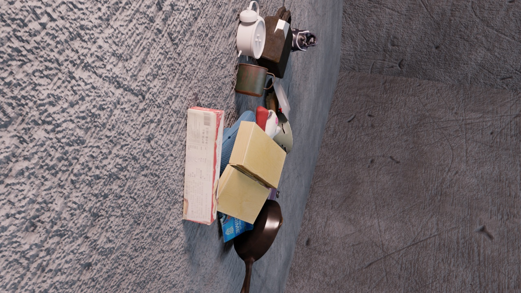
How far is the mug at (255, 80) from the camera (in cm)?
106.6
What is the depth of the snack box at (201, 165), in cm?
86.7
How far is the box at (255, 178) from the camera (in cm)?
107.7
